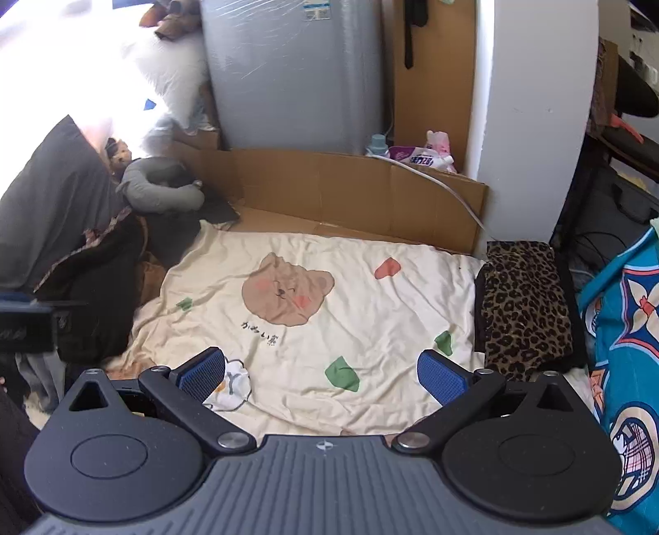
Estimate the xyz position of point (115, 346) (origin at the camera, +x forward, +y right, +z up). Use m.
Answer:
(0.541, -0.457, -0.148)

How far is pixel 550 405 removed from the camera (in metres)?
0.069

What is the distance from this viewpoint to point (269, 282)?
0.741 metres

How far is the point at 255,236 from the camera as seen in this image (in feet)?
2.873

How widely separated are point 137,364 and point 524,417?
0.669 m

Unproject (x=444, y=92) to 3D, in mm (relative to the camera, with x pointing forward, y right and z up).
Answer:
(769, 366, 573)

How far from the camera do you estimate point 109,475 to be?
0.037 m

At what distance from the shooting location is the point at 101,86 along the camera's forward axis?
0.664m

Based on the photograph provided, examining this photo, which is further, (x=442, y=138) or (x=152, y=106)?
(x=152, y=106)

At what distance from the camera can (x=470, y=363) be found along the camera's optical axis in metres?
0.535

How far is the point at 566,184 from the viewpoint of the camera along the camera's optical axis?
53.0 centimetres

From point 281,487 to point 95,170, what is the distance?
1.028m

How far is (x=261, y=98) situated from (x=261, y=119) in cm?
6.6

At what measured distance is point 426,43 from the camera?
0.673m

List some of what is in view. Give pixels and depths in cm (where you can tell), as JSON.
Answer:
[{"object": "cream bear-print blanket", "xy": [312, 312], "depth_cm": 67.2}, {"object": "blue patterned cloth", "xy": [626, 350]}, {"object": "folded leopard-print garment", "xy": [525, 304], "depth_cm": 52.5}, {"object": "white pillar", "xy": [535, 103], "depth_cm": 44.9}]

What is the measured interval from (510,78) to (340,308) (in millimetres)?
630

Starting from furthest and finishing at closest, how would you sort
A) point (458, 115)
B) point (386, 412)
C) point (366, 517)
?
1. point (458, 115)
2. point (386, 412)
3. point (366, 517)

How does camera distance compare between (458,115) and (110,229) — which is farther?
(458,115)
